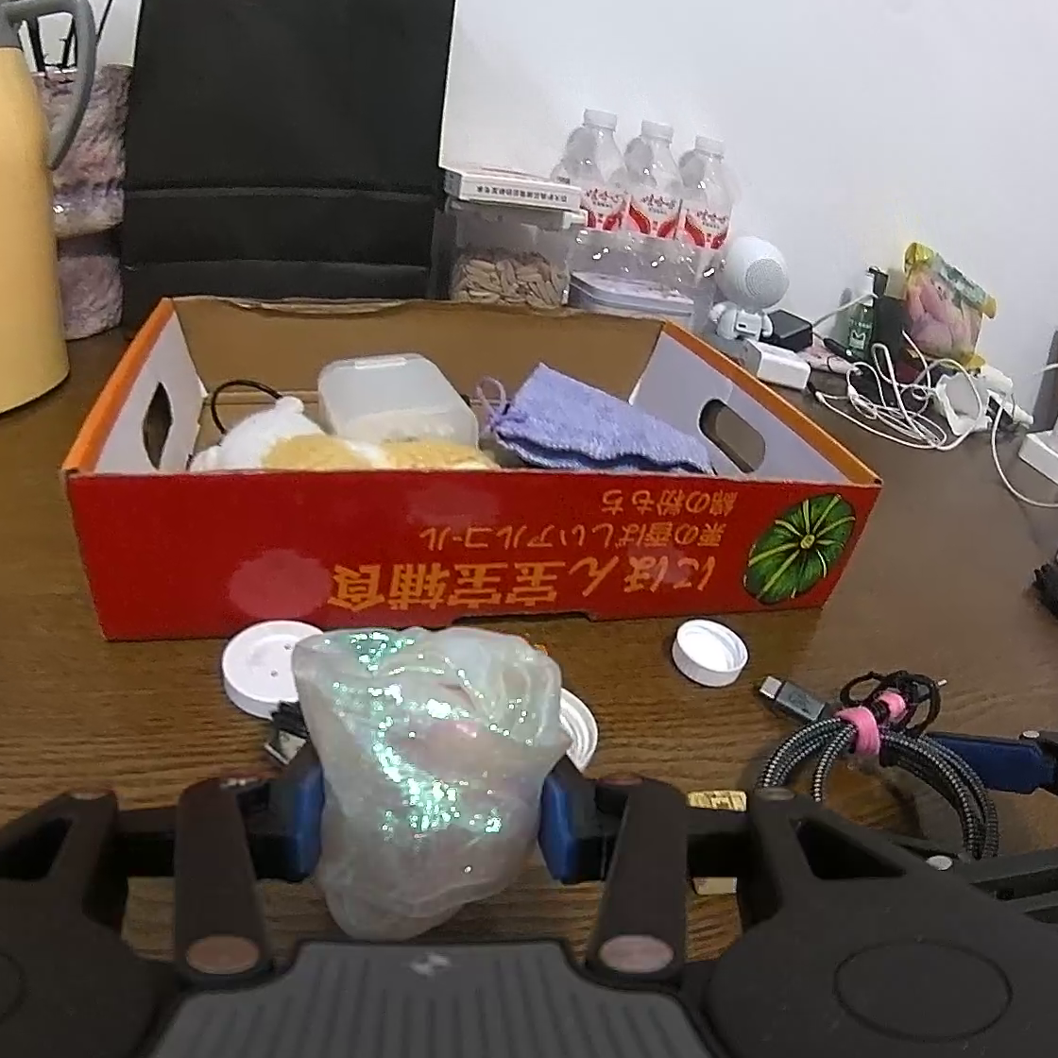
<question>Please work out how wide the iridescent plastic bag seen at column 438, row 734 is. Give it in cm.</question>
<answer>approximately 4.1 cm</answer>
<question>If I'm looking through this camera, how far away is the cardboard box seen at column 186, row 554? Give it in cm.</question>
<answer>approximately 22.5 cm</answer>
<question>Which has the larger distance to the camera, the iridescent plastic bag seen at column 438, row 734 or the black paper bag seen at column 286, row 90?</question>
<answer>the black paper bag</answer>
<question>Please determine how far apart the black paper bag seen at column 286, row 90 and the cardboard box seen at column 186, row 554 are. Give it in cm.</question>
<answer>approximately 43.1 cm</answer>
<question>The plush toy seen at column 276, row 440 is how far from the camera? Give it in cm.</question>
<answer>approximately 27.2 cm</answer>
